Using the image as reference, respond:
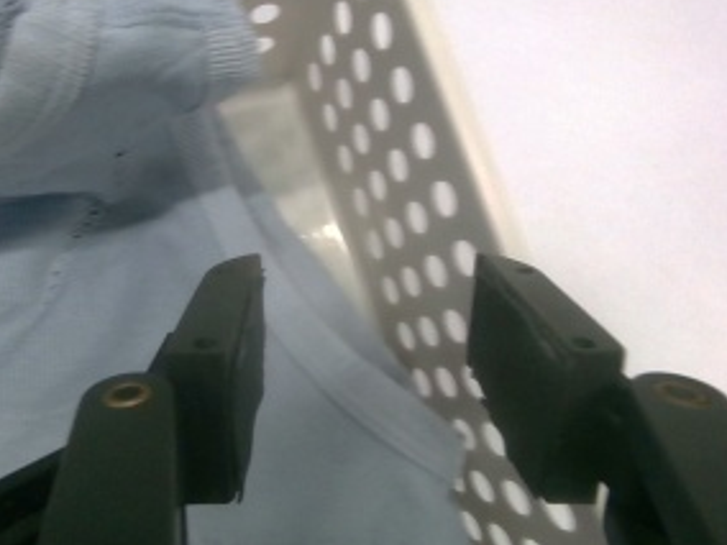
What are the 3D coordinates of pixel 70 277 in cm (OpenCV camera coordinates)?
(-8.9, 0.2, 16.1)

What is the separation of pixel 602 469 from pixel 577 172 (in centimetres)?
18.1

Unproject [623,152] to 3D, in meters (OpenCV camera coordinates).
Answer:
(0.109, -0.051, 0.244)

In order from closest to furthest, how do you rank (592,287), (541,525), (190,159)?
(541,525) < (190,159) < (592,287)

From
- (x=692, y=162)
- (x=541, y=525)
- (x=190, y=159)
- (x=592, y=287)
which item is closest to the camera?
(x=541, y=525)

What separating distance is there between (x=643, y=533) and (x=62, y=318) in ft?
0.502

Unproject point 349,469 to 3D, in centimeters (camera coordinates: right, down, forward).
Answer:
(-0.5, 6.0, 16.9)

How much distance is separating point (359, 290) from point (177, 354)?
12.5 centimetres

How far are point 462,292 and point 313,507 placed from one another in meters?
0.081

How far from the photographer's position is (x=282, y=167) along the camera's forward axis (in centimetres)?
19.6

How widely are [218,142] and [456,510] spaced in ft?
0.447

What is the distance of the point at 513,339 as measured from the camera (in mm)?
87

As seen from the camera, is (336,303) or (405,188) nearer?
(405,188)

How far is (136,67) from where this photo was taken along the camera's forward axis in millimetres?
107

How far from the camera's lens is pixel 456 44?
9.00 inches

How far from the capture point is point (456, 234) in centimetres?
13.6

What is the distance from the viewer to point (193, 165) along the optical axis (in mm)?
168

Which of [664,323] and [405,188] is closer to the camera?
[405,188]

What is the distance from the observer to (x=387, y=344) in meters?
0.190

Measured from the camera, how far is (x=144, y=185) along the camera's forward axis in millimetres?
167

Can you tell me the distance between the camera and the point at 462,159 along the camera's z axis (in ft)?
0.412

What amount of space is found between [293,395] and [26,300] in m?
0.084

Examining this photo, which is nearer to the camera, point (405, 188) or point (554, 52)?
point (405, 188)
